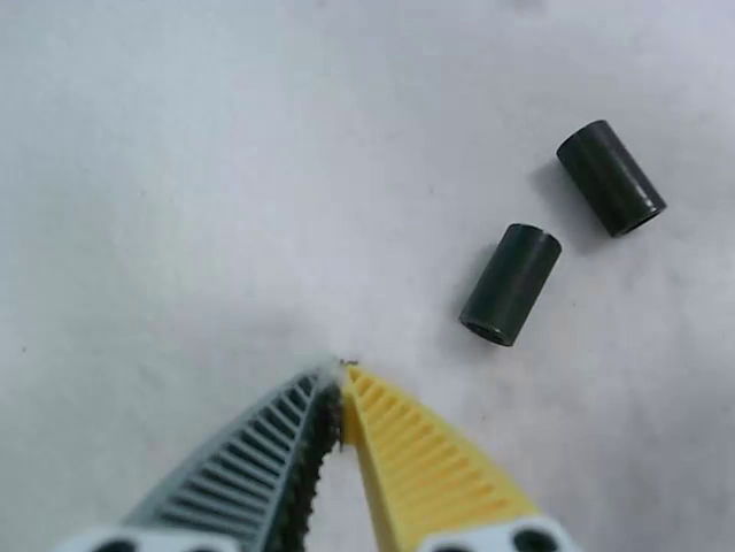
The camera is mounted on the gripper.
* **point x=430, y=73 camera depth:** 19.7 cm
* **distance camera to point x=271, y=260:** 17.7 cm
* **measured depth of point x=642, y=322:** 16.4 cm
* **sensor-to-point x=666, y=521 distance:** 14.8 cm
